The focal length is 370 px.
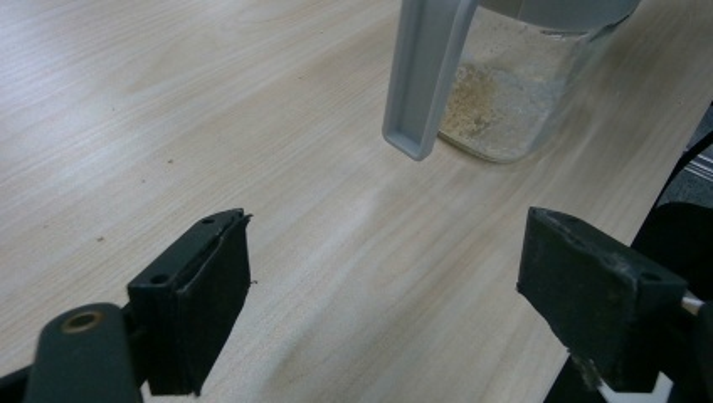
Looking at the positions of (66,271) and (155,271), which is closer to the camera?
(155,271)

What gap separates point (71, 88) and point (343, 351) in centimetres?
21.3

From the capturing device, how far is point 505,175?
0.175m

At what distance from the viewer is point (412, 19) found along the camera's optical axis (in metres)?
0.117

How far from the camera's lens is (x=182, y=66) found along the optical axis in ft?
0.724

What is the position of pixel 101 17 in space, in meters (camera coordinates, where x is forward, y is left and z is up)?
(0.252, 0.177, 0.128)

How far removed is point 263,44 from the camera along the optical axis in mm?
235

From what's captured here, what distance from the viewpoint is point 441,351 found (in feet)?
0.421

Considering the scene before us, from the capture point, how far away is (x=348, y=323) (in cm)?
13.4

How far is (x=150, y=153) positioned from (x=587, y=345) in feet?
0.625

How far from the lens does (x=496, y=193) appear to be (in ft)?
0.554

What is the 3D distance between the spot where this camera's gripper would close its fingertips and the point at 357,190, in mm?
57

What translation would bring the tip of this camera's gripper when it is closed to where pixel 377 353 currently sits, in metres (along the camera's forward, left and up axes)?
(0.014, 0.002, -0.046)

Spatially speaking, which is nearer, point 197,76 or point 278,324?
point 278,324

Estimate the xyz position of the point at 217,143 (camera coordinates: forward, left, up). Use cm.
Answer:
(18.5, 7.0, 3.0)

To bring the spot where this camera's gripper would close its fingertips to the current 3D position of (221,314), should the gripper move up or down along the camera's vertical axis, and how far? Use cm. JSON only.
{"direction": "down", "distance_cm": 1.8}

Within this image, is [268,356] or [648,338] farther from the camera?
[268,356]

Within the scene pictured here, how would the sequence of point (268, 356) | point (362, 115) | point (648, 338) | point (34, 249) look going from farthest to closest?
1. point (362, 115)
2. point (34, 249)
3. point (268, 356)
4. point (648, 338)

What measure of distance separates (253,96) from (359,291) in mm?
129

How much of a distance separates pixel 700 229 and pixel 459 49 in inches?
10.27

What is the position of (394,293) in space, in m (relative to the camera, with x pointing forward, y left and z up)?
(0.141, -0.014, -0.035)

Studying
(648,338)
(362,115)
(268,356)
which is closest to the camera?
(648,338)

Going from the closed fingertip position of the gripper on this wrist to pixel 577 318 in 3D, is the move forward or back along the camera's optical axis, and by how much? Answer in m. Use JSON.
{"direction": "back", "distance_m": 0.040}

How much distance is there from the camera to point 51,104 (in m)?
0.199

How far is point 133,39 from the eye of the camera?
0.237 metres

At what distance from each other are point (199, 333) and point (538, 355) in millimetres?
114

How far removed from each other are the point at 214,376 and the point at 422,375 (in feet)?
0.231
